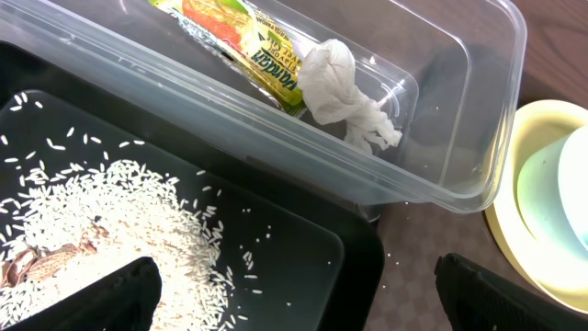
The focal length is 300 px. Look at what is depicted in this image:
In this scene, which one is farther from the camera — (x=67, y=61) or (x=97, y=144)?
(x=97, y=144)

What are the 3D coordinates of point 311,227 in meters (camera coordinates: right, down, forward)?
(0.011, 0.045, 0.219)

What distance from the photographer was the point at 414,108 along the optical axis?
25.1 cm

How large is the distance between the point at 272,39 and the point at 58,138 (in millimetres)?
163

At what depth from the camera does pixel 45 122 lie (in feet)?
0.638

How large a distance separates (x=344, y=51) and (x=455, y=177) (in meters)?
0.107

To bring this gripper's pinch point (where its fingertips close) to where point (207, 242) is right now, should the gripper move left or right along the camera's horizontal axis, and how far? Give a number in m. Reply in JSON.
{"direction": "left", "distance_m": 0.059}

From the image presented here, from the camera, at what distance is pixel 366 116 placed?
0.216m

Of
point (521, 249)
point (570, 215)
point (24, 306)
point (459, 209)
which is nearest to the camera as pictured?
point (459, 209)

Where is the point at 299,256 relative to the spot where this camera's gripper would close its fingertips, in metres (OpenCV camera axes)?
(0.003, 0.030, 0.117)

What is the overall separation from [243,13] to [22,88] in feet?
0.517

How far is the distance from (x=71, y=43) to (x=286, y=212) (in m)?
0.155

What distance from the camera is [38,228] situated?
0.180m

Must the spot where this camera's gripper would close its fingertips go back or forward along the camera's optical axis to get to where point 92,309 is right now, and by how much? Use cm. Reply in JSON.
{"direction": "back", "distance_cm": 2.6}

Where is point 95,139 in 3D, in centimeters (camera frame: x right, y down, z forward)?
(-13.5, -1.8, 19.9)

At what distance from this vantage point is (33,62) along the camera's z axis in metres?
0.171

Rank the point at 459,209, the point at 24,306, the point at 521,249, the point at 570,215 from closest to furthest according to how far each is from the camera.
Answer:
the point at 459,209, the point at 24,306, the point at 570,215, the point at 521,249

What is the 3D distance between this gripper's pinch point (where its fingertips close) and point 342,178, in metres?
0.075

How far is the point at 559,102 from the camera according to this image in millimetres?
292

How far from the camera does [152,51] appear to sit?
0.118 metres

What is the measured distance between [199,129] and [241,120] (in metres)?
0.041

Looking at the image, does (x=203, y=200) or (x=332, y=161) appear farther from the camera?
(x=203, y=200)

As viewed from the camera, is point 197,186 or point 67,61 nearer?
point 67,61

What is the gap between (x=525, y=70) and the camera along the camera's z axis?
1.024 ft

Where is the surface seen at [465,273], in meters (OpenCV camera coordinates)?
(0.044, 0.028, 0.077)

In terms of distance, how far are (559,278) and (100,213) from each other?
0.359m

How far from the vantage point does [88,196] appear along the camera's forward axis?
19.0 cm
